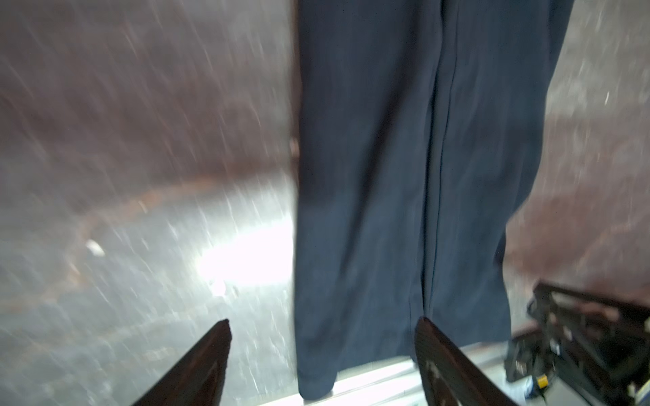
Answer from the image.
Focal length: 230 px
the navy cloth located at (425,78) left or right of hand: Right.
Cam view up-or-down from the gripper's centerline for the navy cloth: Up.
